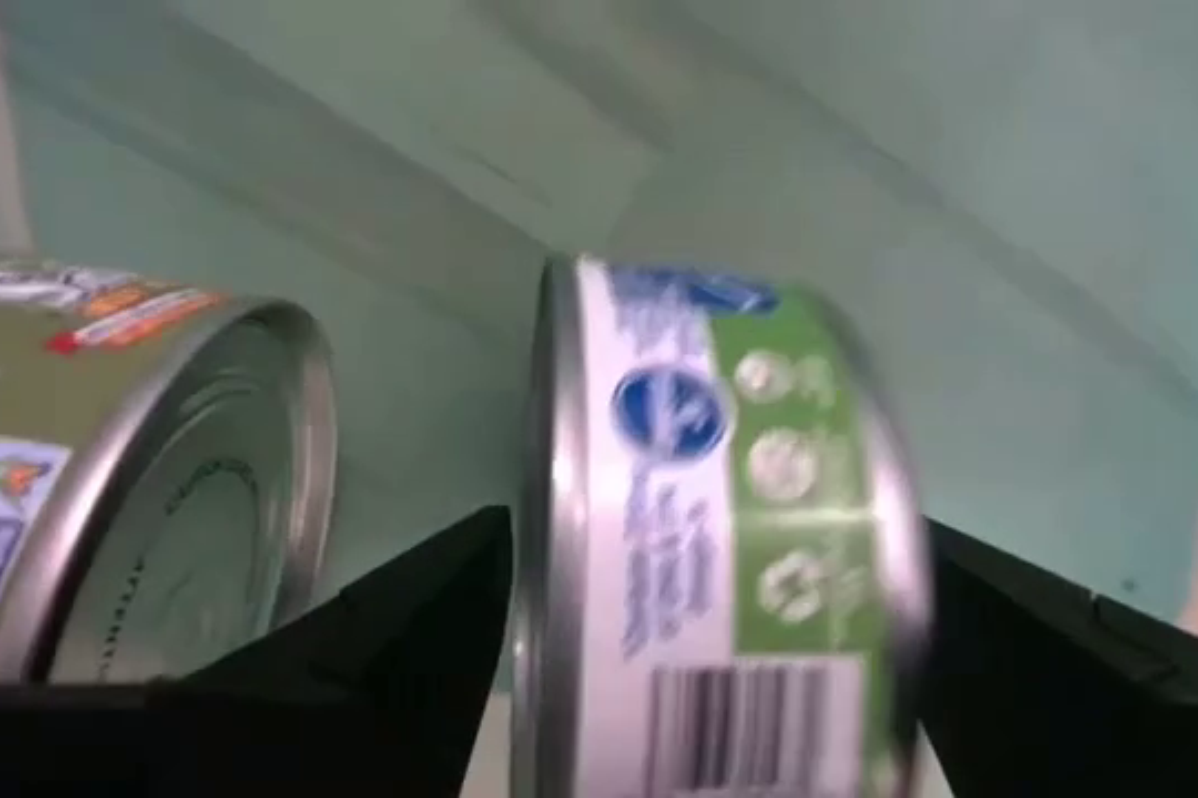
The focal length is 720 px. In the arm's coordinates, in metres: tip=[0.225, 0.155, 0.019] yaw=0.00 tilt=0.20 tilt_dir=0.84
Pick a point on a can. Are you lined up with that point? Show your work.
Can: pixel (127, 417)
Where the gripper would land: (695, 530)
Gap right in the picture ≈ -0.063 m
Gap up in the picture ≈ 0.025 m
Picture right, in the arm's axes = (cos(yaw), sin(yaw)) = (cos(0.00), sin(0.00)) = (1.000, 0.000)
Picture up, in the arm's axes = (-sin(yaw), cos(yaw)) = (0.000, 1.000)
Move = gap right * picture right + gap up * picture up = -0.063 * (1.000, 0.000) + 0.025 * (0.000, 1.000) = (-0.063, 0.025) m
Goal = tip + move = (0.225, 0.155) + (-0.063, 0.025) = (0.162, 0.180) m
Distance to move = sqrt((-0.063)^2 + 0.025^2) = 0.068 m
Lined up (within 0.02 m)? 0.068 >= 0.02, so no
